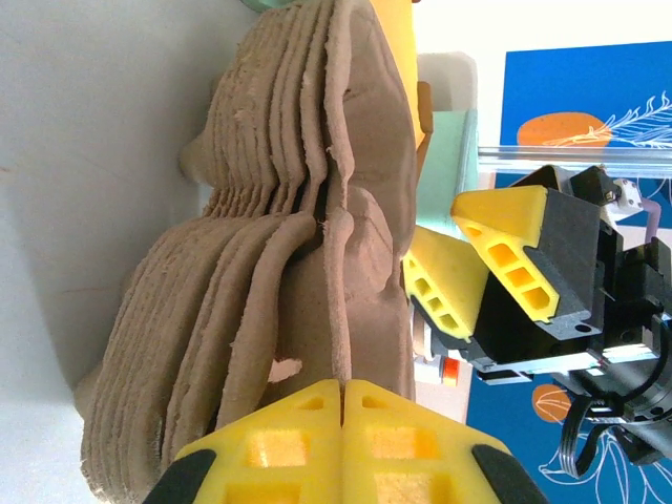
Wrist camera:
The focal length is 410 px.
The spot at pixel <488, 217> vs the spot at pixel <23, 149>: is the first one farther from the camera? Return JSON.
Answer: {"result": true}
How much farther than the spot at pixel <1, 268> is the spot at pixel <412, 51> from the camera? Report lengths in cm. No need to be exact. Return JSON.
Answer: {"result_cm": 27}
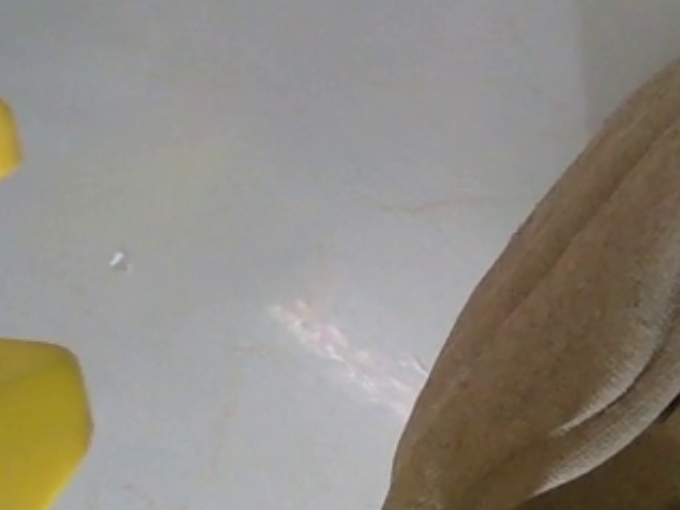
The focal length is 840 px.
The spot at pixel <15, 351> vs the spot at pixel <71, 154>: is the first one farther from the camera? Return JSON.
Answer: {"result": false}
How much farther than the spot at pixel <627, 208> is the spot at pixel <237, 52> from the camera? Report lengths in cm. No need to be exact. Return JSON.
Answer: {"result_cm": 13}
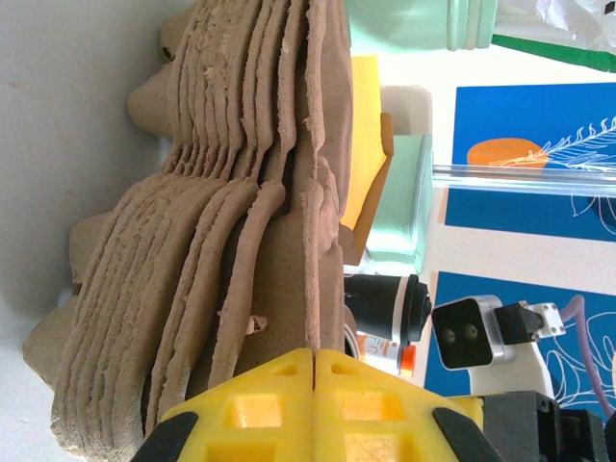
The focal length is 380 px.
The spot at pixel <572, 85> vs the spot at pixel <100, 25>: is the first one farther from the camera? Return JSON.
Answer: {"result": true}
How much farther than the spot at pixel <246, 42> is the spot at pixel <507, 181> from the camera? Report lengths in cm. No need to be exact. Return JSON.
Answer: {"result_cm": 72}
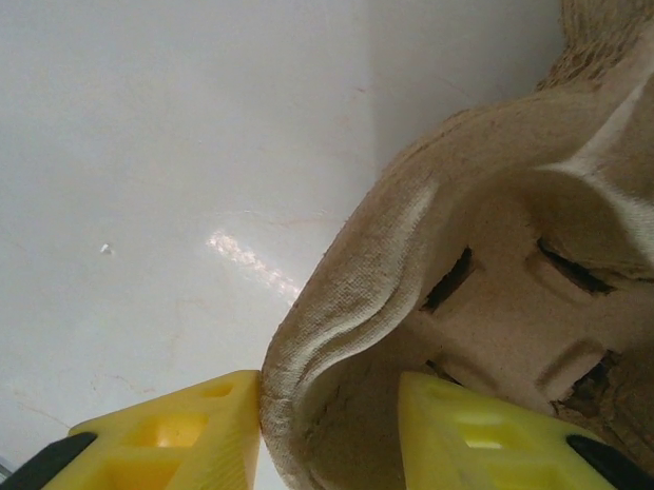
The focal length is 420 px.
The spot at pixel <188, 370> vs the spot at pixel <579, 119>: is the first one farther from the camera? Return JSON.
Answer: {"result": true}
How much farther than the spot at pixel <527, 53> is the spot at pixel <27, 159> from the camera? Report lengths in cm. No need to be exact. Return JSON.
Answer: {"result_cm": 5}
